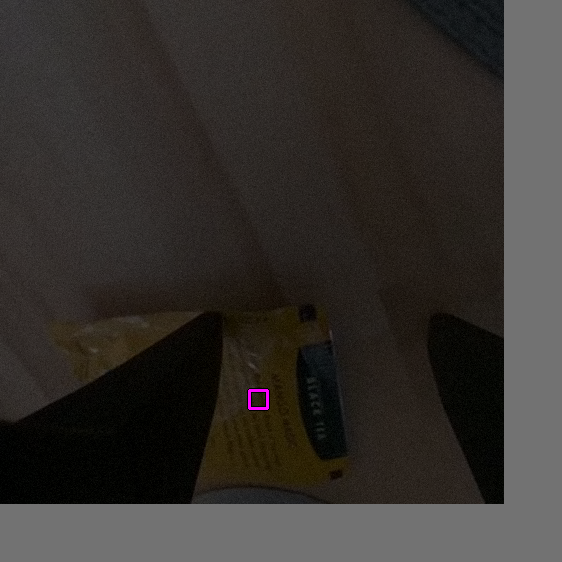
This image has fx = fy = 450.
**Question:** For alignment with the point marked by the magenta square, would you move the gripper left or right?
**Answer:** left

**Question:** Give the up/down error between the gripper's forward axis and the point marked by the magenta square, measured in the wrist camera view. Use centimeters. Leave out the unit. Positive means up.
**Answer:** -2.0

